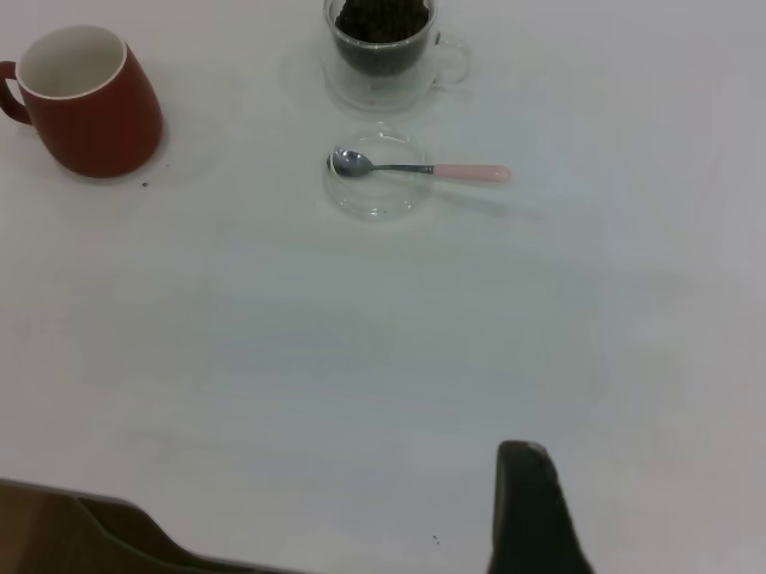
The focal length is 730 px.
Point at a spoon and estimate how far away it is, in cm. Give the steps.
Location: (350, 164)
Opposite edges: (327, 160), (508, 180)
Size in pixels = sqrt((508 - 327)^2 + (180 - 160)^2) = 182 px
Physical size: about 14.2 cm
Distance from the camera = focal length * physical size / size in pixels = 730 * 14.2 / 182 = 57.0 cm
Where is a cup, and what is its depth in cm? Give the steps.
Location: (91, 107)
Opposite edges: (39, 133), (142, 70)
Size in pixels = sqrt((142 - 39)^2 + (133 - 70)^2) = 121 px
Physical size: about 8.7 cm
Distance from the camera = focal length * physical size / size in pixels = 730 * 8.7 / 121 = 52.5 cm
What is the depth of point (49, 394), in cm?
48.7
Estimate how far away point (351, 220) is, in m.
0.551
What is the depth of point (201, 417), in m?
0.479
